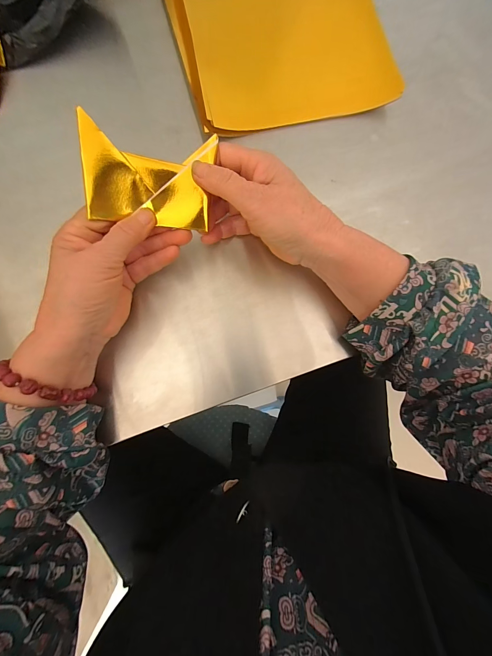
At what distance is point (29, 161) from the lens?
319 mm

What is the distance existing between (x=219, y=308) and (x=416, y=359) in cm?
18.0

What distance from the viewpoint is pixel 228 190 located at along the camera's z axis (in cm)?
22.6

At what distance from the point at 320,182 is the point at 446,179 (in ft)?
0.448

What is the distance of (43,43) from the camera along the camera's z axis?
32.8cm

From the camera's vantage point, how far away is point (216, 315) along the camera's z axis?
29.0 centimetres

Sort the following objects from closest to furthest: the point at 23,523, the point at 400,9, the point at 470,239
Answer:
the point at 23,523, the point at 470,239, the point at 400,9

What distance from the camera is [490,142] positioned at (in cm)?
32.1

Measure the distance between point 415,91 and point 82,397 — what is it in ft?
1.550

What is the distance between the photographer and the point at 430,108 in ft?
1.071

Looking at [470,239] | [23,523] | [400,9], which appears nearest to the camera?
[23,523]

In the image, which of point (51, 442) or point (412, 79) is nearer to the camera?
point (51, 442)

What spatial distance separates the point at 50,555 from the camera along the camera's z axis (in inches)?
9.59

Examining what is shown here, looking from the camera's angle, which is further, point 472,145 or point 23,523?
point 472,145

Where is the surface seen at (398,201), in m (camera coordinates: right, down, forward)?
(0.164, -0.136, 0.311)

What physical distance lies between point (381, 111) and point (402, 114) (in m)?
0.026

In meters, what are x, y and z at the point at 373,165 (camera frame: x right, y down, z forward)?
(0.139, -0.178, 0.317)

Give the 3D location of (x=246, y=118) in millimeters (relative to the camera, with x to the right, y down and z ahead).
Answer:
(1, -225, 312)

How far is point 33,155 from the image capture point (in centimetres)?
32.0

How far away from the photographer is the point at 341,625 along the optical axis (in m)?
0.348

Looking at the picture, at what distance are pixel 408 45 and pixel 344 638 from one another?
700 millimetres

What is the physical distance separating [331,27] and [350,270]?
298mm

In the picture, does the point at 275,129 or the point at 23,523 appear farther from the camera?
the point at 275,129
